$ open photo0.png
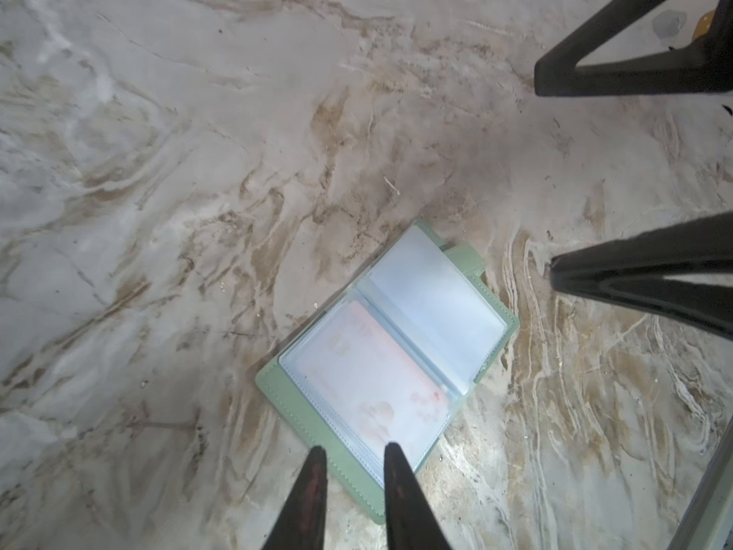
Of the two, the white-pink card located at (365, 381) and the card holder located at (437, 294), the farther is the card holder.
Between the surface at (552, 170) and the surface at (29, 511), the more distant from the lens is the surface at (552, 170).
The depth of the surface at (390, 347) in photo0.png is 7.6 inches.
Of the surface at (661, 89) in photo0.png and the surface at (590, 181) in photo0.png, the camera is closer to the surface at (661, 89) in photo0.png.
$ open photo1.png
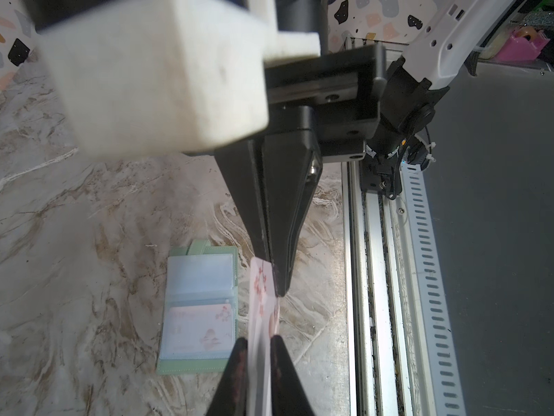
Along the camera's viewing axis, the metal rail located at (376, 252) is 15.5 inches out.
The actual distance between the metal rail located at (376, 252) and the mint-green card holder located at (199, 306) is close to 11.3 inches.
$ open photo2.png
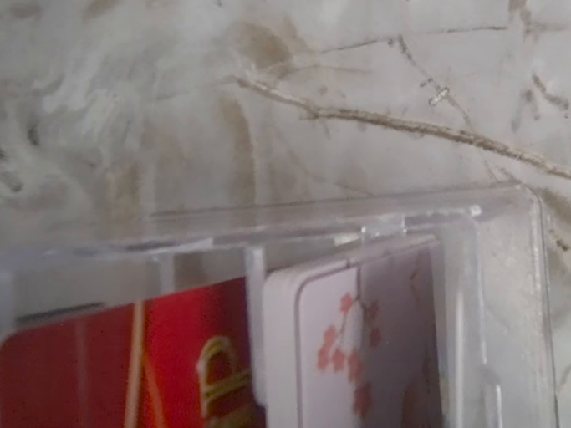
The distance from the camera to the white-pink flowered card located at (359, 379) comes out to 3.7 inches.
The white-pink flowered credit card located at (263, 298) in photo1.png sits 4.7 inches from the camera.
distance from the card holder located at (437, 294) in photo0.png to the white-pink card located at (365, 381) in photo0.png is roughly 2.9 inches
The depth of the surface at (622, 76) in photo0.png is 5.5 inches.
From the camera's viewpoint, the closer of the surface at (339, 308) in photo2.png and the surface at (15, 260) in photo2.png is the surface at (339, 308) in photo2.png.
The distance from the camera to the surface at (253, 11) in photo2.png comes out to 5.5 inches.
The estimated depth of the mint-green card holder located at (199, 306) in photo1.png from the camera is 12.3 inches.
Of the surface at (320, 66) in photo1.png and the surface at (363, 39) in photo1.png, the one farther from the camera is the surface at (363, 39) in photo1.png.
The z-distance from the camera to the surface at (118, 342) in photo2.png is 3.6 inches.
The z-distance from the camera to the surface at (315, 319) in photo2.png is 3.4 inches.
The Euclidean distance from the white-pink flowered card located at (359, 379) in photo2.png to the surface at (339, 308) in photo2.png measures 0.5 inches.
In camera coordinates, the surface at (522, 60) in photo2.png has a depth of 4.8 inches.
